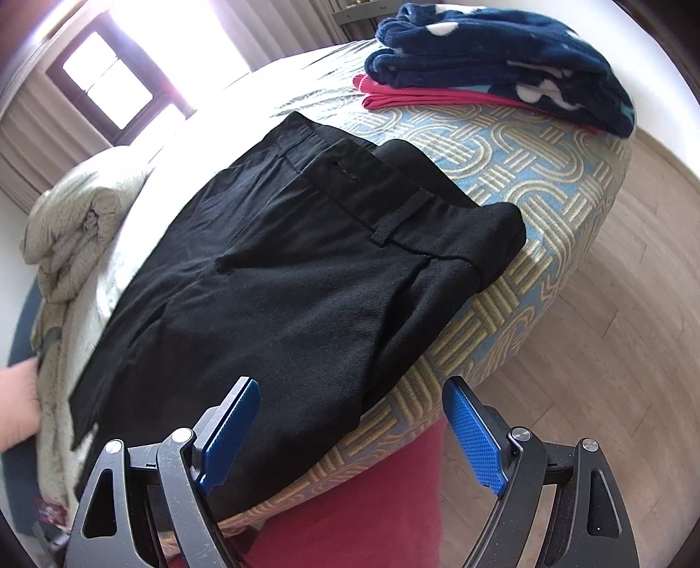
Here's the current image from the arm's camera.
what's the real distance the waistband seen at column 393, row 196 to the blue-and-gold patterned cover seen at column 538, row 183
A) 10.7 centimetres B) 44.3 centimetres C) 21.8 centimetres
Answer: A)
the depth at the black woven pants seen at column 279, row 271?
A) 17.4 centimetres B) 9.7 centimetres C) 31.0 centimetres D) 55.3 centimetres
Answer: A)
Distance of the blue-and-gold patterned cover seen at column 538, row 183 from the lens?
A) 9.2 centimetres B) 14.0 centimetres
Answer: B)
